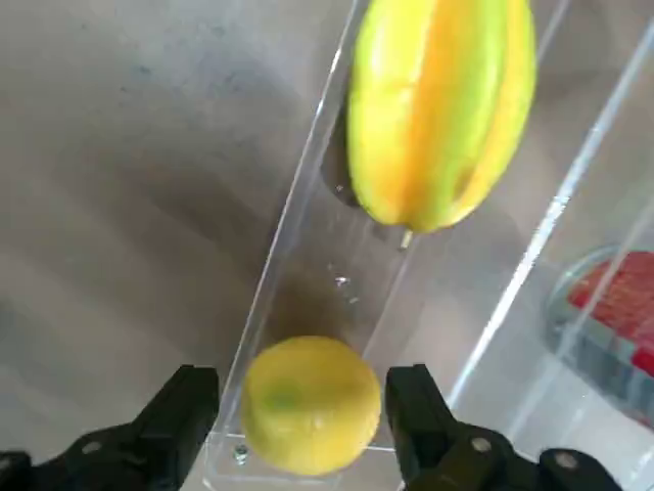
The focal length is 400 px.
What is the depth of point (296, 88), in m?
0.173
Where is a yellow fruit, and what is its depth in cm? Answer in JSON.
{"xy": [444, 71], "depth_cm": 12.6}
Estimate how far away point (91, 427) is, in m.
0.214
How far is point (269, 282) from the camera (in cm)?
20.4
